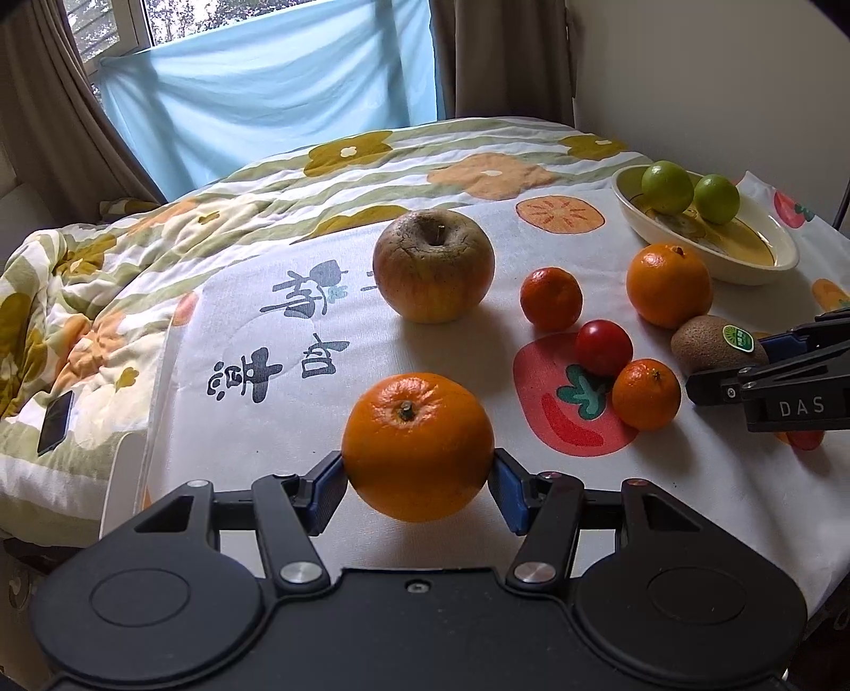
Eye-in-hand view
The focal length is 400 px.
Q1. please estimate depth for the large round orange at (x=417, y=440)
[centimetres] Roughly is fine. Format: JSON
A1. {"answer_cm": 12}

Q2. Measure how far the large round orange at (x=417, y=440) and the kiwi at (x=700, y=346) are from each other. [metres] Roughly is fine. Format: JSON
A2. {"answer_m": 0.16}

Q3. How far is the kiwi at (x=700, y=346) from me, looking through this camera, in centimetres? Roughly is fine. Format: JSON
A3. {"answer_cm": 17}

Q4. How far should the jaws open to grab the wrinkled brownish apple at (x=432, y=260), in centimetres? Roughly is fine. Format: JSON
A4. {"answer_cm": 7}

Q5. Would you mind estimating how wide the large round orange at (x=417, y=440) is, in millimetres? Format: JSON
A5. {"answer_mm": 51}

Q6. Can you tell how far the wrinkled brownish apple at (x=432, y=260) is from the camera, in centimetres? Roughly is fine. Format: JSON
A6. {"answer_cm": 21}

